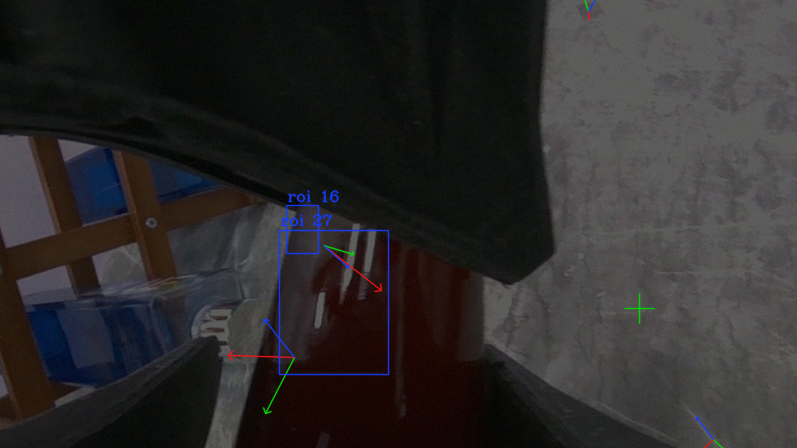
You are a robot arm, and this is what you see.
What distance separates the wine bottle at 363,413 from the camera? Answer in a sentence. From the viewpoint of this photo, the wine bottle at 363,413 is 10.8 cm away.
